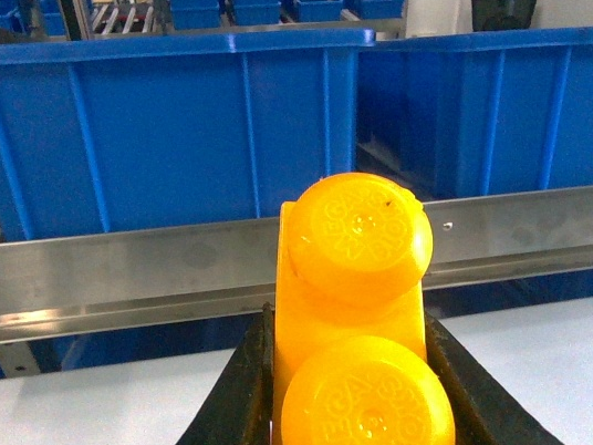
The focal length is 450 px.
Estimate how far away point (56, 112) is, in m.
0.34
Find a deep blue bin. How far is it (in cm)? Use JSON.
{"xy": [79, 161], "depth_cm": 35.8}
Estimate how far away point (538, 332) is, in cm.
52.1
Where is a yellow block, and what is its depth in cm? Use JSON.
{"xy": [362, 413], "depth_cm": 6.6}
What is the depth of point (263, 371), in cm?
7.6
